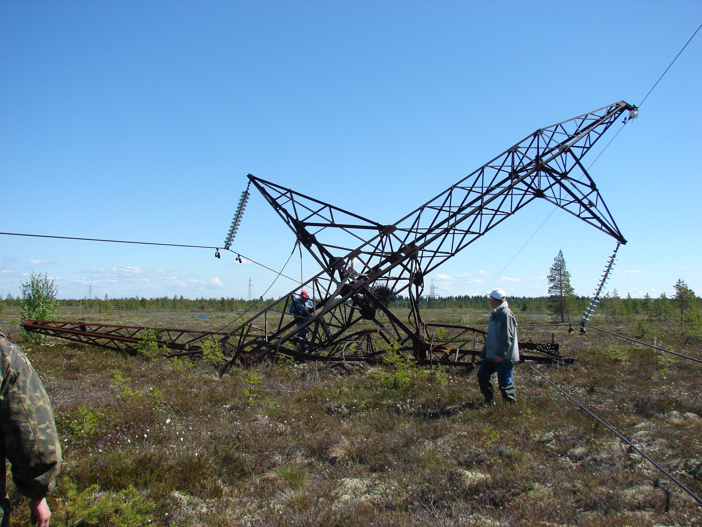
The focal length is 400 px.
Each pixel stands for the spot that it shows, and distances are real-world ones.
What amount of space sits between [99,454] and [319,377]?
5.67 metres

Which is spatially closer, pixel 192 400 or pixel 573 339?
pixel 192 400

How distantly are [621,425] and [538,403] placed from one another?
1.42 metres

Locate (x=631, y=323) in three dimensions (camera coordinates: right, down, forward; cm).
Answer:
(2616, 554, 3734)

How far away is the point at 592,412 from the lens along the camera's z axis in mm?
6984

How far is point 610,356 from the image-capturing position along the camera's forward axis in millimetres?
11906

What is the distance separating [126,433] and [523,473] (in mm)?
5304

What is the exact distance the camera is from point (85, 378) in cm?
954

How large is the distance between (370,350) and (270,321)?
89.9 ft

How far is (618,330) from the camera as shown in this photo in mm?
26688

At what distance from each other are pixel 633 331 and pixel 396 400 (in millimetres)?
22233

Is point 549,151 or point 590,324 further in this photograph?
point 590,324

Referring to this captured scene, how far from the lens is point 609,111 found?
525 inches

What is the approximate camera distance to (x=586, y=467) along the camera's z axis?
4.80m

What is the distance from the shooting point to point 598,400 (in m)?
7.70

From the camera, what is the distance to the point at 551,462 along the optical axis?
5.03 m

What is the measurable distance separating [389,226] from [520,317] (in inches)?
1713

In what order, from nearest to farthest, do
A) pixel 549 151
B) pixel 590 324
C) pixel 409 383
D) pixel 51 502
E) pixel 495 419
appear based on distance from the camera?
pixel 51 502 < pixel 495 419 < pixel 409 383 < pixel 549 151 < pixel 590 324

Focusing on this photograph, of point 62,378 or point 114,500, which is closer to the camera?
point 114,500

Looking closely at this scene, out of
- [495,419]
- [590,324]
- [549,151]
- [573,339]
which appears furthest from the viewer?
[590,324]

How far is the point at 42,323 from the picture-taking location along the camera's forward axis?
14008 mm

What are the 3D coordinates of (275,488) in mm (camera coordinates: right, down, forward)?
(-866, 2559, 4574)

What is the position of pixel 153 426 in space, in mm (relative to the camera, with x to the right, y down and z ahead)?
(-2985, 2468, 6059)
